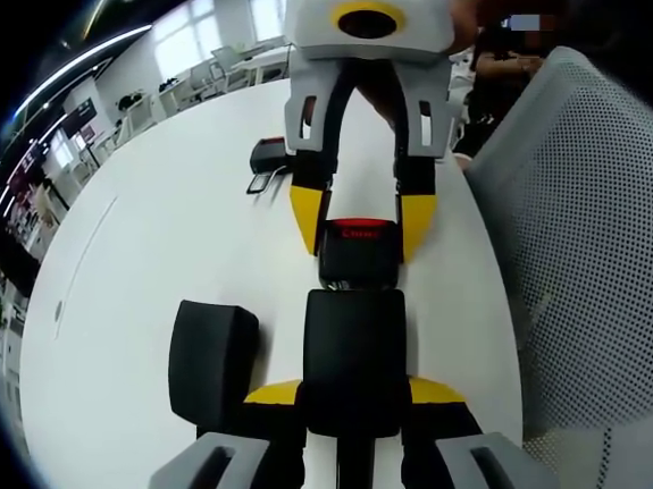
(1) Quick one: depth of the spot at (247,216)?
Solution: Roughly 21.0 centimetres.
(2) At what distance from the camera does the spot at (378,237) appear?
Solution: The camera is 15.0 centimetres from the spot at (378,237).
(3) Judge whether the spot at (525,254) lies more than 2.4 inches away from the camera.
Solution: yes
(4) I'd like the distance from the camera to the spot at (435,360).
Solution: Maybe 12.0 centimetres.
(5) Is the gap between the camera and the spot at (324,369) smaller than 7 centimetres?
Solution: no
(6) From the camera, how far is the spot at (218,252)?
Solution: 19.1 centimetres, roughly.
